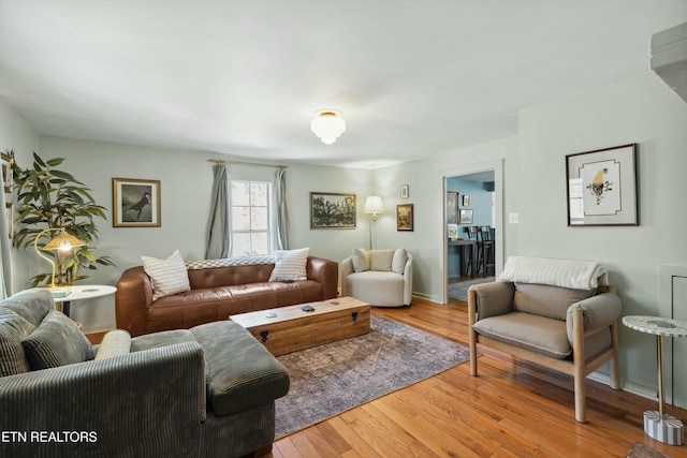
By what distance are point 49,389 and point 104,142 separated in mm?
3561

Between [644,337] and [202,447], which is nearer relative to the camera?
[202,447]

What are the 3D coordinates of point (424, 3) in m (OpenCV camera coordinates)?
(0.38, -1.05, 1.40)

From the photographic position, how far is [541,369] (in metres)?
2.50

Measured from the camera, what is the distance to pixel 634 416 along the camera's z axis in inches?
74.6

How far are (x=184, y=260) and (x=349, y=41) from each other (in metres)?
3.51

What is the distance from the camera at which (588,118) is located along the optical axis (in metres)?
2.40

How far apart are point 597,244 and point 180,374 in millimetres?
2981

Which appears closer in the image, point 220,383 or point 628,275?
point 220,383

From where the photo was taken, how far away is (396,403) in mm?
2061

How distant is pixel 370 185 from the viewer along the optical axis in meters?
5.90

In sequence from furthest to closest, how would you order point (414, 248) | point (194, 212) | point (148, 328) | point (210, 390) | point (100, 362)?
point (414, 248) → point (194, 212) → point (148, 328) → point (210, 390) → point (100, 362)

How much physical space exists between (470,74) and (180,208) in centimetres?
379

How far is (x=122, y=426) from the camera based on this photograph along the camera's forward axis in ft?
3.93

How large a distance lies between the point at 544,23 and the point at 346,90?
1.27m

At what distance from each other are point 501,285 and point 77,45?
3.34 meters

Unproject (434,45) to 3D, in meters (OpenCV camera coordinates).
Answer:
(0.53, -1.06, 1.74)

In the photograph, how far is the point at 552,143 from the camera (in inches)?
103

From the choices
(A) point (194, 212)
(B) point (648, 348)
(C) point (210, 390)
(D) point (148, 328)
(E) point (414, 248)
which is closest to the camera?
(C) point (210, 390)

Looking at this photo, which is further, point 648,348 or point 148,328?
point 148,328

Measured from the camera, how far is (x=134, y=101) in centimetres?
246

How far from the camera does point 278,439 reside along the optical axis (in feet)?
5.71

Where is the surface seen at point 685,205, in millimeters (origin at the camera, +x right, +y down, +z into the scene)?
(2255, -156, 1982)
